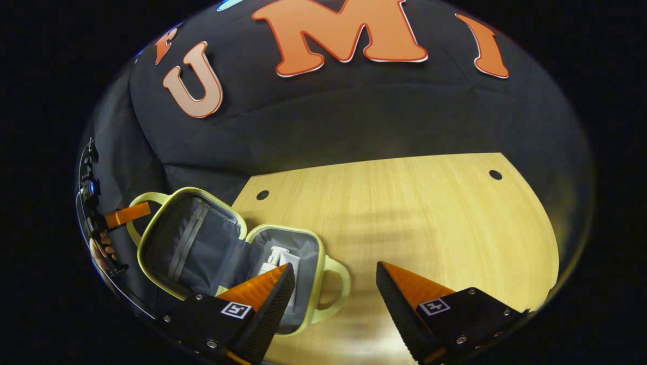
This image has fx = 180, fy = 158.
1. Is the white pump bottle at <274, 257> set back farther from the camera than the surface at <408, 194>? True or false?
false
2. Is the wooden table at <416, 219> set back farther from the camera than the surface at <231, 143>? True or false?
false
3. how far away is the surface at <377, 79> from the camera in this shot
33.9 cm
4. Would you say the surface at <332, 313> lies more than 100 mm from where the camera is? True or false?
true
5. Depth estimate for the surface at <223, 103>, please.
41.0 cm
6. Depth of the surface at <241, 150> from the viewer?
58.6 cm
